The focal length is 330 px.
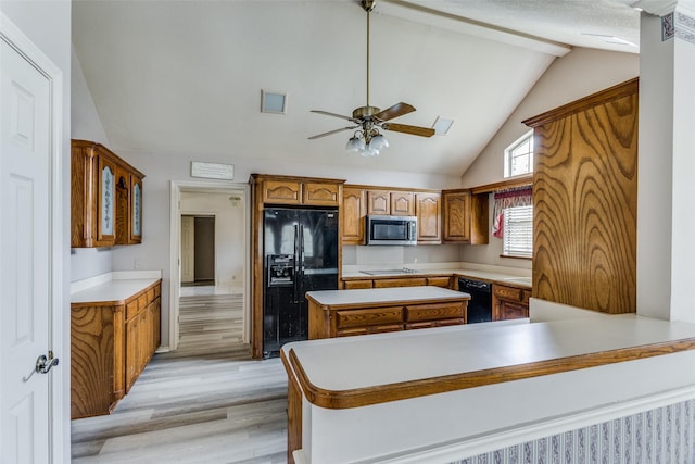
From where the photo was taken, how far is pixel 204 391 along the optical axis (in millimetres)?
3094

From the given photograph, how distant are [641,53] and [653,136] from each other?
17.7 inches

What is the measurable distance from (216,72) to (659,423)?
164 inches

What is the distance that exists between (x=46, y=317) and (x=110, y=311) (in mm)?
1429

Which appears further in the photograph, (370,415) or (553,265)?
(553,265)

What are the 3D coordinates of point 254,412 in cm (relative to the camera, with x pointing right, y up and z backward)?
(-76, -148, -274)

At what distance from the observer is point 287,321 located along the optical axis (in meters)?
4.08

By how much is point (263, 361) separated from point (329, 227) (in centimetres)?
179

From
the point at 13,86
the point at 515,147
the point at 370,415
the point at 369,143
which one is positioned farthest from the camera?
the point at 515,147

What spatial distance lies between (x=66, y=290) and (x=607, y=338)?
2.37 metres

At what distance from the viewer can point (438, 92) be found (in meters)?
4.15

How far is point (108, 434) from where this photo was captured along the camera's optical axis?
2.43m

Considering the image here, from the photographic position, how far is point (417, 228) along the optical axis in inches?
206

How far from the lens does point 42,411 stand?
4.58ft

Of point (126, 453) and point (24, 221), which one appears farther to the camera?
point (126, 453)

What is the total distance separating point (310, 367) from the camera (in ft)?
3.28

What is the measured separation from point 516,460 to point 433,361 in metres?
0.45

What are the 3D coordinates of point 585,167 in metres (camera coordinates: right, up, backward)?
(1.30, 0.35, -1.82)

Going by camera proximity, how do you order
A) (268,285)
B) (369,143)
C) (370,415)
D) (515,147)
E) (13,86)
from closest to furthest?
(370,415), (13,86), (369,143), (268,285), (515,147)

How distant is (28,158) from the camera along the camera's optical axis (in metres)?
1.31

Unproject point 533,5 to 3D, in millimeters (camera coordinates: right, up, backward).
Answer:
(1097, 1330, -1964)

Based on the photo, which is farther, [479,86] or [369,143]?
[479,86]

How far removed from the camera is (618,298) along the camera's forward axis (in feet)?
5.59
